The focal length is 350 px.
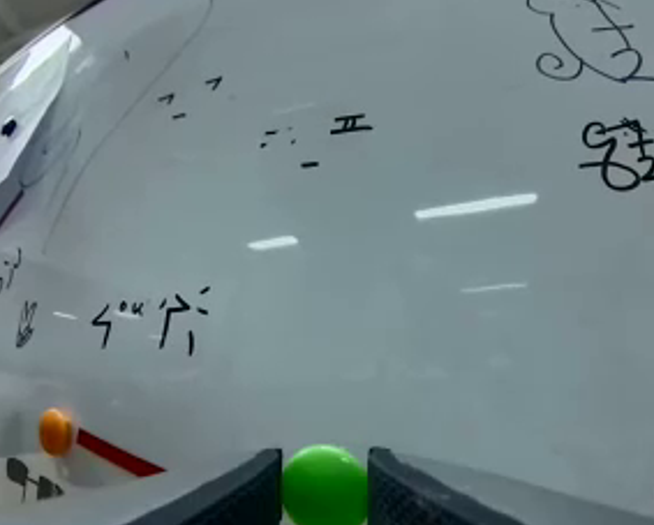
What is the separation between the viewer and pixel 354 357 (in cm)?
14.9

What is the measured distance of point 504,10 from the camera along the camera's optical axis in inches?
7.71

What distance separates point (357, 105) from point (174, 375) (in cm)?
18.3

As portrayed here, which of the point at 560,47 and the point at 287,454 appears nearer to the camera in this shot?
the point at 287,454

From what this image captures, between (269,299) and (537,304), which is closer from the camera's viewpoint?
(537,304)

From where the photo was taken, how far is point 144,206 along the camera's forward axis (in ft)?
0.716

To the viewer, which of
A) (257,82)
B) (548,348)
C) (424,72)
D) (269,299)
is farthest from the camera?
(257,82)

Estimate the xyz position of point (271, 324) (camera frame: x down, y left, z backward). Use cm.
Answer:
(3.0, 2.7, -16.5)

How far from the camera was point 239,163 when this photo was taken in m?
0.206

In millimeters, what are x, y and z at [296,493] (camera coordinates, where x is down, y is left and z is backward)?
(76, 10, -101)

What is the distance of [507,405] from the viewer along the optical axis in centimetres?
12.5

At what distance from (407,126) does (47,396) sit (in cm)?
28.8

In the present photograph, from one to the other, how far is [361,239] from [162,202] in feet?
0.443

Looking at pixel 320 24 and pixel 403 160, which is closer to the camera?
pixel 403 160

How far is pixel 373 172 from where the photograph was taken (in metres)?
0.178

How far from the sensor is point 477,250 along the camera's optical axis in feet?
0.491

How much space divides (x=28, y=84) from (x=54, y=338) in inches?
17.41

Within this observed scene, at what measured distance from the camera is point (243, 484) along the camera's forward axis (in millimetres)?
83

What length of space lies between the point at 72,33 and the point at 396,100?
54.0 centimetres

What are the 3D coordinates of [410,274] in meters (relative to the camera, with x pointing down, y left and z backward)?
(0.005, -0.038, -0.155)

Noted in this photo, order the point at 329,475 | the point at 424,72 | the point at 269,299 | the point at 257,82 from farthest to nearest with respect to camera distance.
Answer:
the point at 257,82 > the point at 424,72 > the point at 269,299 > the point at 329,475

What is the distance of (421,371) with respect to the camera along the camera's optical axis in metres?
0.139

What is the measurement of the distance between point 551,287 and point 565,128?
0.293 feet
